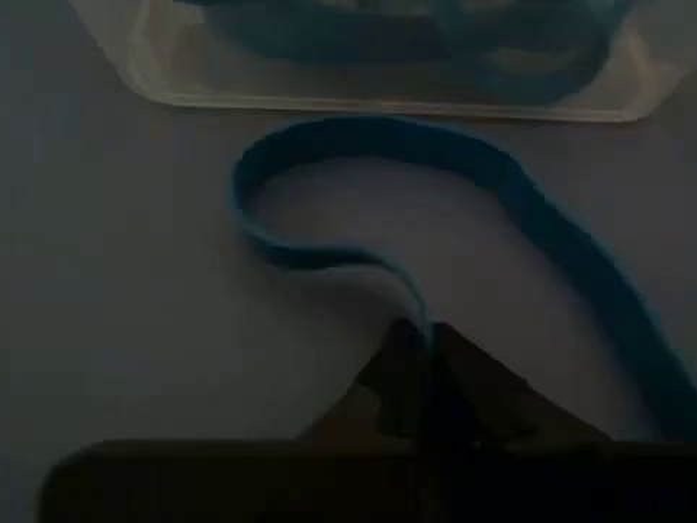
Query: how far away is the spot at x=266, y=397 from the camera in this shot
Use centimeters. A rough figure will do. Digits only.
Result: 10
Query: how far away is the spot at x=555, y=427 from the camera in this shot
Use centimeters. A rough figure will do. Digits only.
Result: 6
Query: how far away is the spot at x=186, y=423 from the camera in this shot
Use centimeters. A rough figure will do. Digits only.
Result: 10
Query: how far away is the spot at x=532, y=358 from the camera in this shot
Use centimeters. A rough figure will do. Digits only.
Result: 11
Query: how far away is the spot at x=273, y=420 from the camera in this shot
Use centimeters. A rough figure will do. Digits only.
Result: 10
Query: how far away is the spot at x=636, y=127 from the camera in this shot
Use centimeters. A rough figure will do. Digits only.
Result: 14
